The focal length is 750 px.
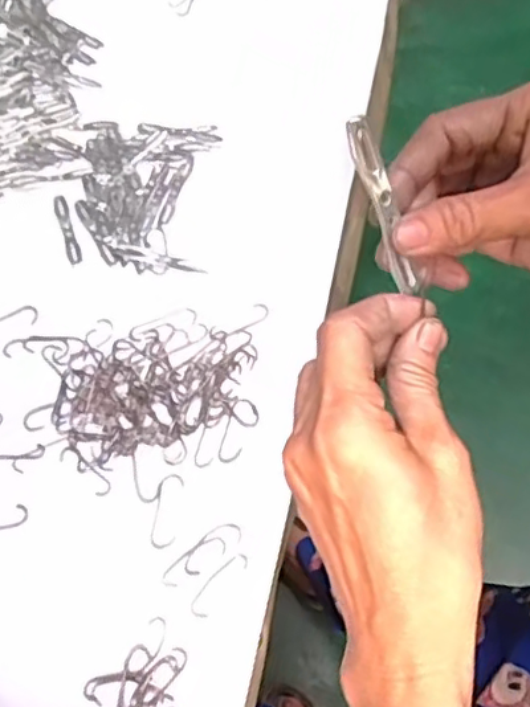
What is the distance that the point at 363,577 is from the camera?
9.76 inches

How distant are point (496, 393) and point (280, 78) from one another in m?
0.81

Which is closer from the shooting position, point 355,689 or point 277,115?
point 355,689

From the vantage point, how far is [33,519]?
17.70 inches

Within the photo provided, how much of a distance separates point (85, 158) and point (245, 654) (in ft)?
1.26

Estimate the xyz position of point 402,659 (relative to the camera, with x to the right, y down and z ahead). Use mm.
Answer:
(44, 98, 240)

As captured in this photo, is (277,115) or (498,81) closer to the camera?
(277,115)

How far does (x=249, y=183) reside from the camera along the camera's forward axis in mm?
570

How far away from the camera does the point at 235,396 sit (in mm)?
477

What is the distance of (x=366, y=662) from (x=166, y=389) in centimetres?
26.2

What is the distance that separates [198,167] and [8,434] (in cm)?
24.5

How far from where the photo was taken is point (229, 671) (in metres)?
0.40

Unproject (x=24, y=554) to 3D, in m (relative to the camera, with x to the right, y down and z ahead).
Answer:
(-0.141, 0.118, 0.440)

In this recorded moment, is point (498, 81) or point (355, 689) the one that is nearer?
point (355, 689)

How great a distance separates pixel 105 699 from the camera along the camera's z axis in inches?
15.63

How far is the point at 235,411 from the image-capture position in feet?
1.55

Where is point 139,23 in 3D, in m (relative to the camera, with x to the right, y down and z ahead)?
(-0.111, -0.294, 0.666)

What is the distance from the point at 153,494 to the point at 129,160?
26.6cm

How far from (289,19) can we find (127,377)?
0.36 metres

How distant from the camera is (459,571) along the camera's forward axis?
0.797 feet

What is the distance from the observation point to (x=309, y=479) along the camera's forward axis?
25.7 cm

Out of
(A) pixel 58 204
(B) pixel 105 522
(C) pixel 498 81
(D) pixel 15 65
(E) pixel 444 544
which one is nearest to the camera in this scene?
(E) pixel 444 544

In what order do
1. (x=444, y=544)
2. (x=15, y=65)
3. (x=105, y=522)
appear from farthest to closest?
(x=15, y=65) → (x=105, y=522) → (x=444, y=544)
